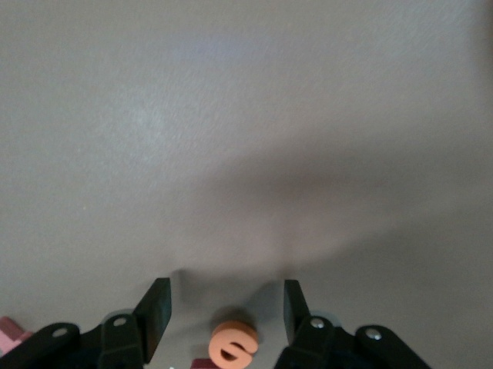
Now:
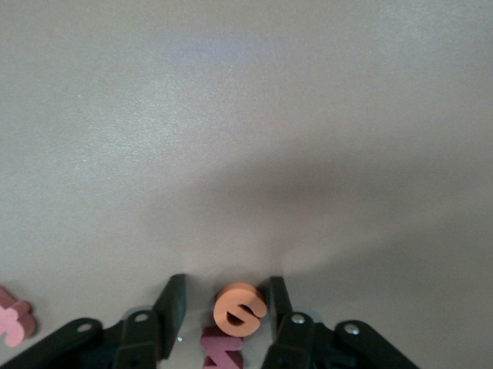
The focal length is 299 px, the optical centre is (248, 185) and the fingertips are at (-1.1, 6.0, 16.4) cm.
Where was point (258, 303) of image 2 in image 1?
[248, 340]
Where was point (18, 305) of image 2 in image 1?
[24, 336]
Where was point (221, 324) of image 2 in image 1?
[216, 359]
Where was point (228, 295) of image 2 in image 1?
[221, 334]
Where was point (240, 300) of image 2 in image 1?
[232, 339]
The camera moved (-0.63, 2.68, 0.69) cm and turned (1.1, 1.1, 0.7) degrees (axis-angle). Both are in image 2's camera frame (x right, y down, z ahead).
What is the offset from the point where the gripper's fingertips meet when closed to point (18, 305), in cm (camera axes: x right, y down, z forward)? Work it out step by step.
Same point in image 1: (24, 336)
Lens distortion: small
Without the rotation = (24, 336) rotated by (-1.1, -1.1, -0.7) degrees = (15, 348)
Shift in y = 348 - 305 = 43 px
Pixels from centre = 348 - 185 = 163 px
Depth = (focal length × move down - pixels from centre × move ahead) / shift = (299 × 2.68 - 163 × 0.69) / 43 = (801.32 - 112.47) / 43 = 688.85 / 43 = 16.0 cm
Right of the camera = (x - centre x) × depth / focal length = (18 - 248) × 16.0 / 299 = -12.3 cm
Down from the camera = (y - centre y) × depth / focal length = (305 - 185) × 16.0 / 299 = 6.4 cm
From the fingertips = (right, down, depth) - fingertips = (-12.3, 6.4, 16.0) - (-1.1, 6.0, 16.4) = (-11.2, 0.4, -0.4) cm
Between the fingers? no
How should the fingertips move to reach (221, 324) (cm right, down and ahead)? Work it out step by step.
Same point in image 1: (216, 359)
Lens distortion: small
Without the rotation = (216, 359) rotated by (-1.1, -1.1, -0.7) degrees = (212, 368)
Shift in y = 368 - 324 = 44 px
Pixels from centre = 368 - 185 = 183 px
Depth = (focal length × move down - pixels from centre × move ahead) / shift = (299 × 2.68 - 183 × 0.69) / 44 = (801.32 - 126.27) / 44 = 675.05 / 44 = 15.3 cm
Right of the camera = (x - centre x) × depth / focal length = (221 - 248) × 15.3 / 299 = -1.4 cm
Down from the camera = (y - centre y) × depth / focal length = (324 - 185) × 15.3 / 299 = 7.1 cm
From the fingertips = (right, down, depth) - fingertips = (-1.4, 7.1, 15.3) - (-1.1, 6.0, 16.4) = (-0.3, 1.1, -1.1) cm
Between the fingers? maybe
